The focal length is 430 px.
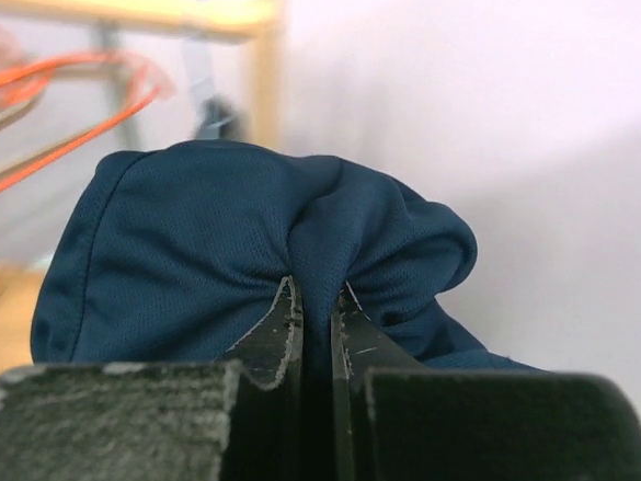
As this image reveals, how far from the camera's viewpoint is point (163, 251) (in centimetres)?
12.9

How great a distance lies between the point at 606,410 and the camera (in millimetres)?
33

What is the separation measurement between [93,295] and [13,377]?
105mm

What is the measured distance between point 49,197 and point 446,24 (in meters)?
0.828

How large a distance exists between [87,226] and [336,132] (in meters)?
0.522

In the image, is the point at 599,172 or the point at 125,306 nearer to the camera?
the point at 125,306

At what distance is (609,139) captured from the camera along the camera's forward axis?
0.426 m

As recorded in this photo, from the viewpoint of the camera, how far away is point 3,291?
0.787 m

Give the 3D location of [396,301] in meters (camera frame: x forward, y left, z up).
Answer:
(0.145, -0.026, -0.021)

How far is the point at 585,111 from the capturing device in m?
0.426

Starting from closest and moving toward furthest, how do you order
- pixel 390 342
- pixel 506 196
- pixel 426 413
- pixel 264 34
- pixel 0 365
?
pixel 426 413 → pixel 390 342 → pixel 264 34 → pixel 506 196 → pixel 0 365

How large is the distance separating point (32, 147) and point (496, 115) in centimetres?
79.9

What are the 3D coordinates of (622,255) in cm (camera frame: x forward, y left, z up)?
(47.0, -33.7, -1.7)

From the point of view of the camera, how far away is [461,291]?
63.4 cm

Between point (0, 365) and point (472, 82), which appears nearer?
point (472, 82)

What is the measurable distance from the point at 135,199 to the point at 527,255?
519mm

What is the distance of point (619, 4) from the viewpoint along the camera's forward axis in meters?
0.371

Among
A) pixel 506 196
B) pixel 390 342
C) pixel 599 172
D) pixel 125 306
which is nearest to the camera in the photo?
pixel 390 342

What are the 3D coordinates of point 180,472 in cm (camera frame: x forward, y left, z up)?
(3.0, 1.0, -1.6)

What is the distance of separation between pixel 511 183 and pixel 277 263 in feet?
1.489

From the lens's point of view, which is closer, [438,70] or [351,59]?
[438,70]

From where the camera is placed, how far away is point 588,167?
0.449 metres

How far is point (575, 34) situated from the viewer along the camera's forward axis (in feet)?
1.310
